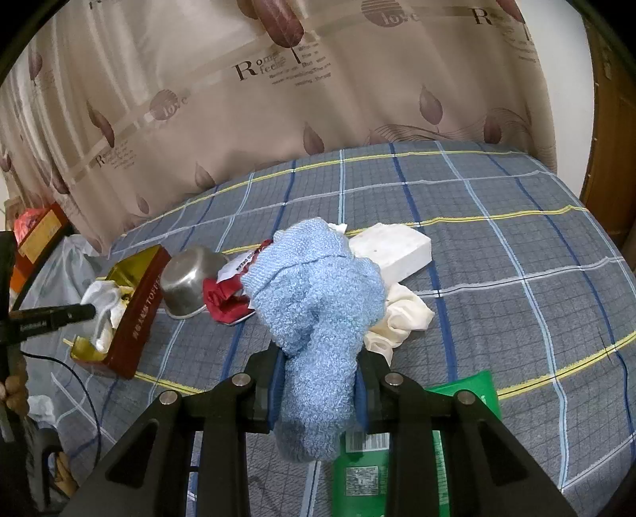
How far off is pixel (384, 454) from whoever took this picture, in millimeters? I'd estimate 89 mm.
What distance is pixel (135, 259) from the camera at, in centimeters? Roughly 39.4 cm.
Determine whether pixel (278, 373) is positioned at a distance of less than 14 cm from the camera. yes
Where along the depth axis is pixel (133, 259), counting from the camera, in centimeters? The depth is 39.2 cm.
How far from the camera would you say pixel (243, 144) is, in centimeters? That's 48.1 cm.
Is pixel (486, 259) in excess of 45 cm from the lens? no
